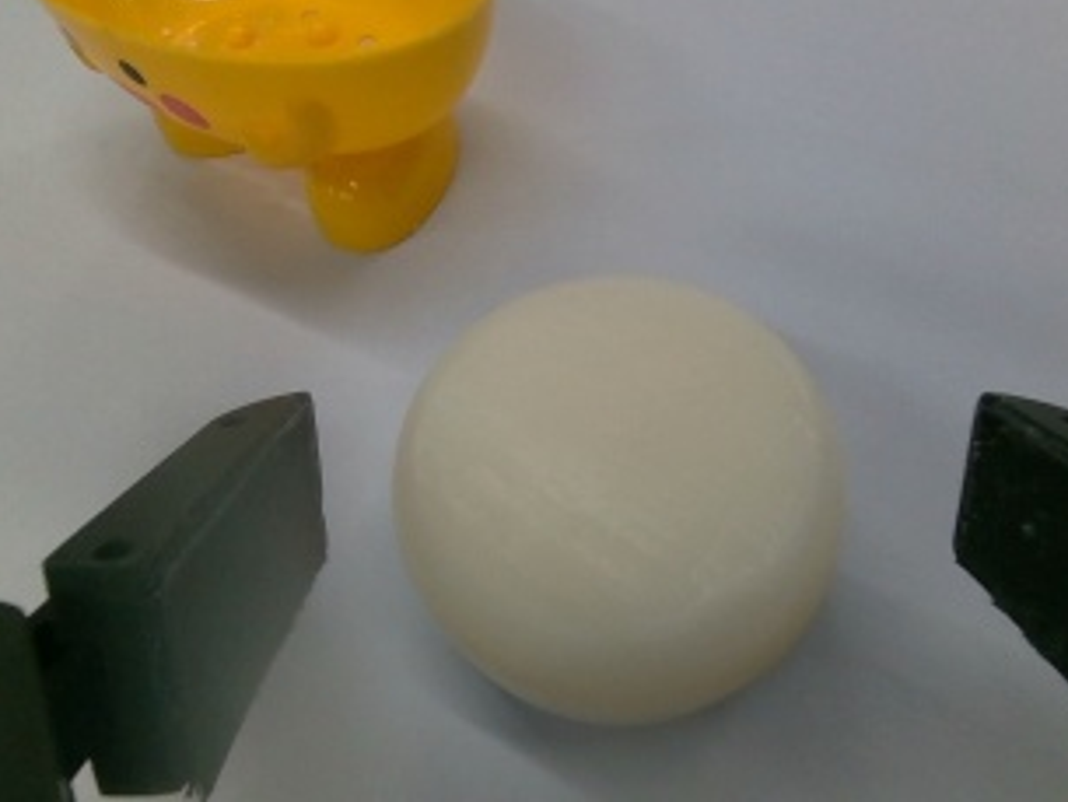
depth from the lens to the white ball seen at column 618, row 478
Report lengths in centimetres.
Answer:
It's 10.3 centimetres away.
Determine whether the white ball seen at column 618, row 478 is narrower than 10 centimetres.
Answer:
Yes
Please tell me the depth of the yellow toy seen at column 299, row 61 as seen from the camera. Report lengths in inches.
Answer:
The depth is 5.1 inches.
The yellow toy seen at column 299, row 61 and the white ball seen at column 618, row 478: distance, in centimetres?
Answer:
They're about 8.9 centimetres apart.
